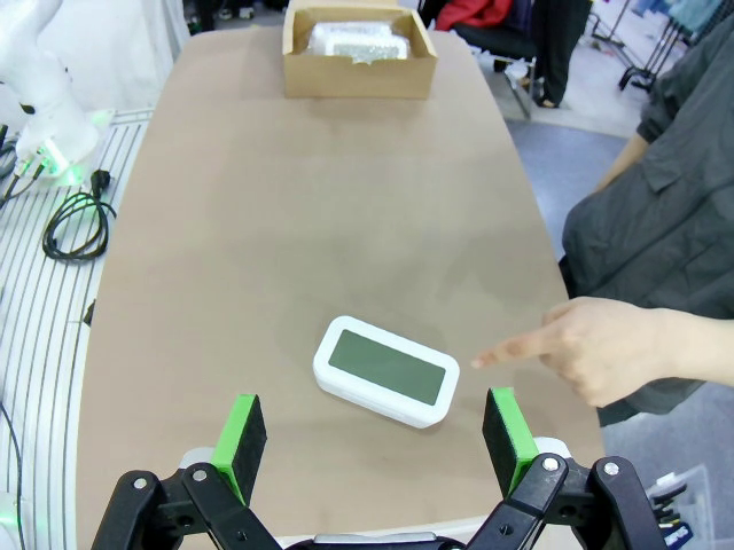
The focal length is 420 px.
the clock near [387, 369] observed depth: 39.0 centimetres
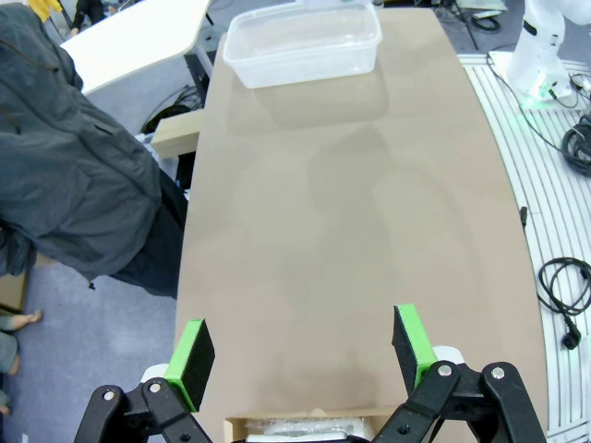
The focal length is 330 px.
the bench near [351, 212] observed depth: 55.1 centimetres
